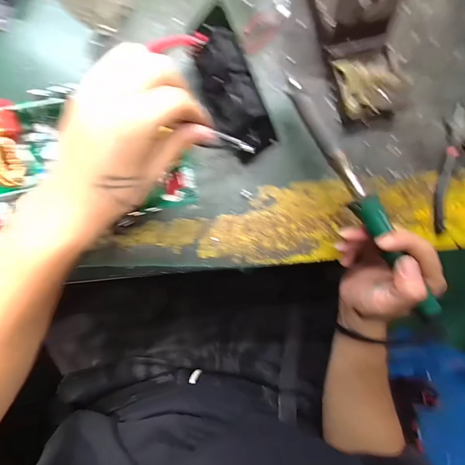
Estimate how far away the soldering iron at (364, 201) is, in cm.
26.8
